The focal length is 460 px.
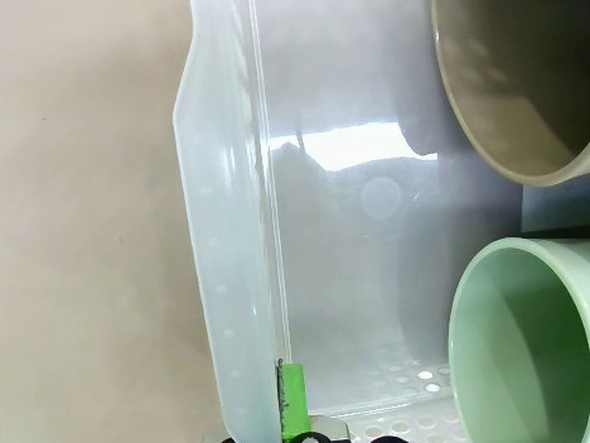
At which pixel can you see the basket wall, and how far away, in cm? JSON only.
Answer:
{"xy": [227, 260], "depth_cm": 8.4}

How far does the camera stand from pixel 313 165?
0.163 meters

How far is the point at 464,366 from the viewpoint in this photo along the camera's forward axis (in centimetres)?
16.8

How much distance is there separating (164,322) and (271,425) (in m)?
0.084

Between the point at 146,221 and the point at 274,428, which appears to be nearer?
the point at 274,428

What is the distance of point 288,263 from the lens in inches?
6.65

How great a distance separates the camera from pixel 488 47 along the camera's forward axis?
0.492ft

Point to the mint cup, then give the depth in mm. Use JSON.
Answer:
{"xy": [530, 380], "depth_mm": 160}

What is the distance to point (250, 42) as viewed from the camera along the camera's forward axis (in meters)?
0.152

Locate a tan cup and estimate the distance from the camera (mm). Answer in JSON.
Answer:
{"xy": [530, 58], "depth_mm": 148}

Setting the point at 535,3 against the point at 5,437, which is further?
the point at 5,437

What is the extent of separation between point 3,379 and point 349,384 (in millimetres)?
157

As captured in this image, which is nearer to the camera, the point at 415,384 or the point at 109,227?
the point at 109,227

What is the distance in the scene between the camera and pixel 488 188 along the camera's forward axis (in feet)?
0.566

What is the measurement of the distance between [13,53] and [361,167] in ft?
0.445

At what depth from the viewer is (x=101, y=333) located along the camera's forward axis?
168 mm

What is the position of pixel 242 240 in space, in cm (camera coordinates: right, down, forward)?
(-1.0, 0.4, 8.7)

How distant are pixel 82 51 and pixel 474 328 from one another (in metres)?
0.179

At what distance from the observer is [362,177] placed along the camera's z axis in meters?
0.166

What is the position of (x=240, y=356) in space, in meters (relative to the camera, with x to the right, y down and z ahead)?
(-0.011, 0.028, 0.091)
